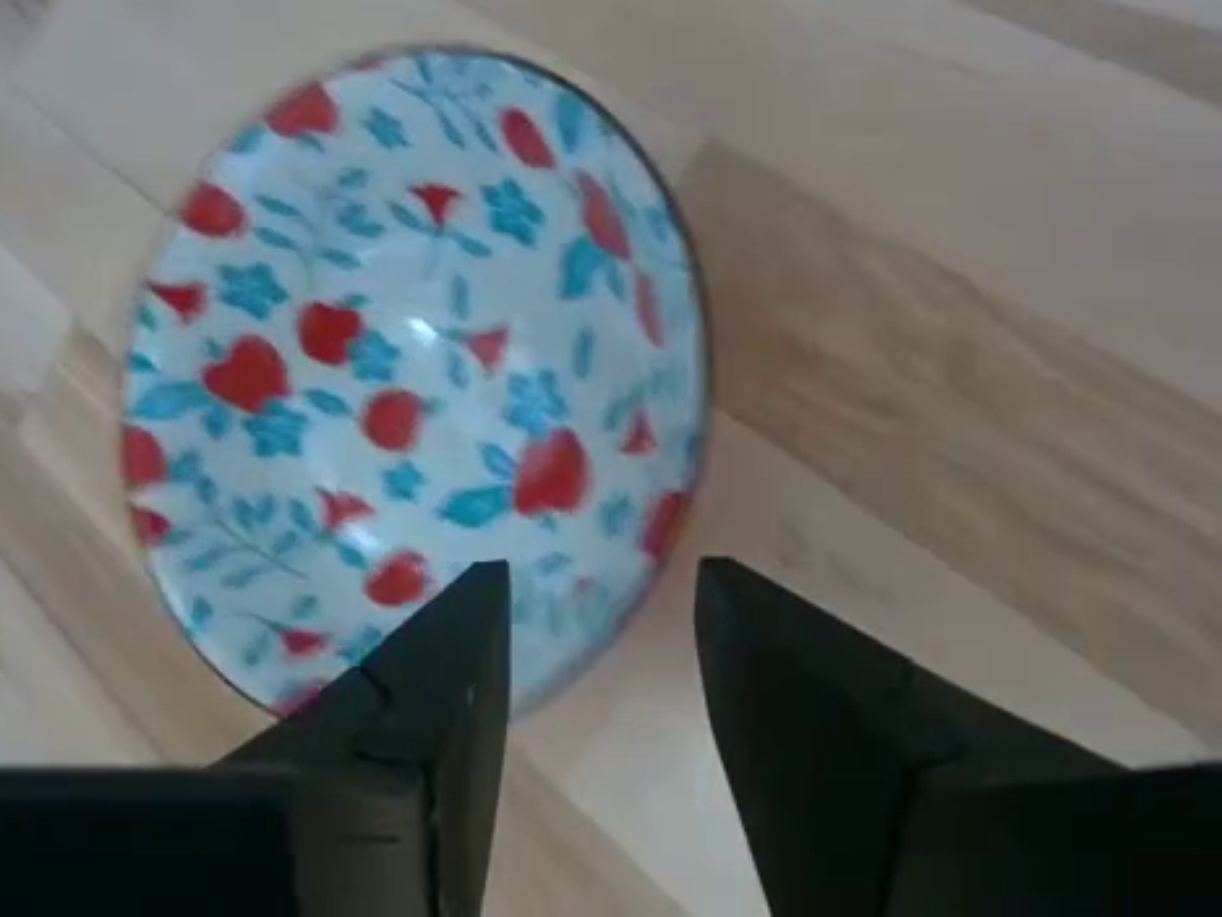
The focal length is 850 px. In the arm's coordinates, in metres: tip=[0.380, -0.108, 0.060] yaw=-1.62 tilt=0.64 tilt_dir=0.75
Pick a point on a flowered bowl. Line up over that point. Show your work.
Flowered bowl: pixel (419, 372)
Going straight down, the gripper lands at: (748, 575)
Gap right in the image ~ -0.070 m
Gap up in the image ~ 0.046 m
Image right, in the arm's axes = (cos(yaw), sin(yaw)) = (cos(-1.62), sin(-1.62)) = (-0.049, -0.999)
Image up, in the arm's axes = (-sin(yaw), cos(yaw)) = (0.999, -0.049)
Move = gap right * image right + gap up * image up = -0.070 * (-0.049, -0.999) + 0.046 * (0.999, -0.049) = (0.049, 0.068) m
New position = tip + move = (0.380, -0.108) + (0.049, 0.068) = (0.429, -0.040) m
Distance to move = sqrt(0.049**2 + 0.068**2) = 0.084 m
Lined up already (within 0.02 m)? 0.084 >= 0.02, so no
